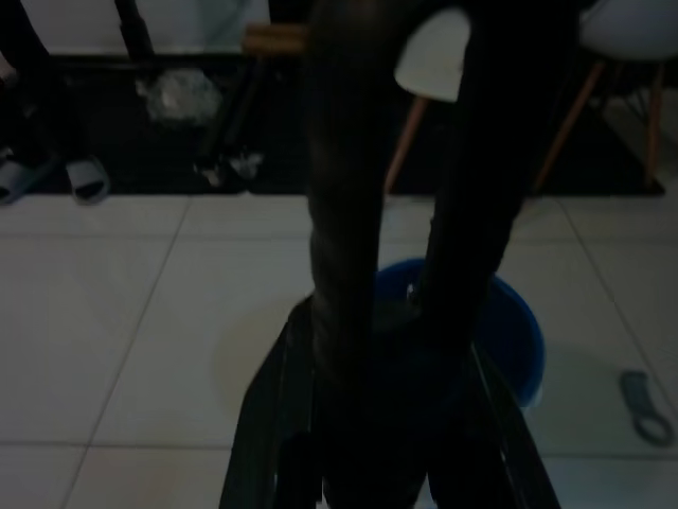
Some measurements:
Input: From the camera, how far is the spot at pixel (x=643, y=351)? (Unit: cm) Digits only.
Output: 94.0
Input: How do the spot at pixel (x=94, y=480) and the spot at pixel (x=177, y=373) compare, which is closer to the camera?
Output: spot at pixel (x=94, y=480)
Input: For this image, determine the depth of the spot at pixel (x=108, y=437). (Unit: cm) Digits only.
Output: 83.3
